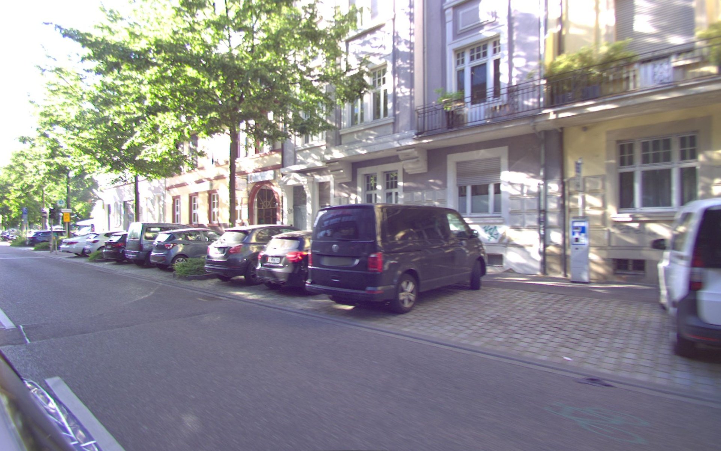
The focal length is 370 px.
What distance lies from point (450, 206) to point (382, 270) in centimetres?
749

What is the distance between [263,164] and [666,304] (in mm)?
17761

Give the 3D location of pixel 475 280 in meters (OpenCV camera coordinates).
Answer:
(2.77, 1.25, 8.61)

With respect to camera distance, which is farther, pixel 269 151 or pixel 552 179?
pixel 269 151

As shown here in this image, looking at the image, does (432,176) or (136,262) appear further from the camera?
(136,262)

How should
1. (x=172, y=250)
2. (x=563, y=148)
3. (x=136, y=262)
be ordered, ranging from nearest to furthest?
1. (x=563, y=148)
2. (x=172, y=250)
3. (x=136, y=262)

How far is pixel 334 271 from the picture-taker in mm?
6571

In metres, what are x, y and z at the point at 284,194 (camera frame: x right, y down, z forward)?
(-3.51, -1.44, 18.65)

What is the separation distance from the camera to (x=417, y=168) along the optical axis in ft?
44.1

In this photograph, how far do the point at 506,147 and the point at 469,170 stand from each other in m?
1.40

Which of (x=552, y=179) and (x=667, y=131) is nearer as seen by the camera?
(x=667, y=131)

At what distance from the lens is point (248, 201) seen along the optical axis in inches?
831

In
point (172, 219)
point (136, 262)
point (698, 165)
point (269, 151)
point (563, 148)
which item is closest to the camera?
point (698, 165)

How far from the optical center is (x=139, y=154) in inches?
639

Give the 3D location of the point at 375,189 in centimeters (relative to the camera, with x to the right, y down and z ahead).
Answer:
(91, -153, 1688)

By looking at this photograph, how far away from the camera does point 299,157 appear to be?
18.3m

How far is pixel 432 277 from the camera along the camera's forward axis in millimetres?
7201

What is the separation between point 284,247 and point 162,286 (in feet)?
16.3

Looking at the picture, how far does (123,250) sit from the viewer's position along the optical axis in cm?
1545

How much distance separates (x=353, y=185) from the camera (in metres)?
15.9

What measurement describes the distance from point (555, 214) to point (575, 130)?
234 centimetres

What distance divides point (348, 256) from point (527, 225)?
23.4 feet

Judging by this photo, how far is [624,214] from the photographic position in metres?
9.84
